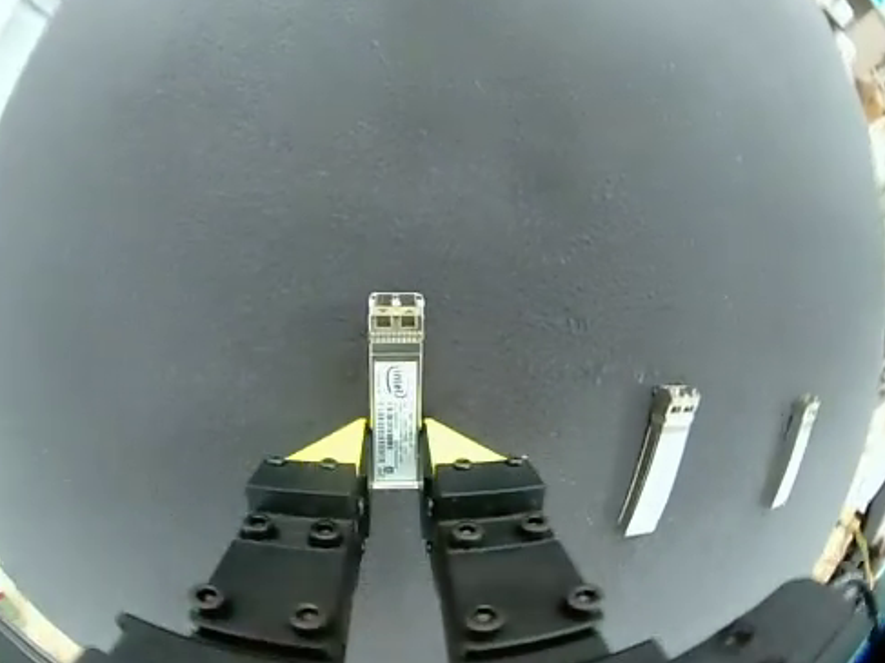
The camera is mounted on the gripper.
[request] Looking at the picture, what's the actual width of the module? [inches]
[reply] about 0.5 in
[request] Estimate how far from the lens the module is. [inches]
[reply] about 3.8 in
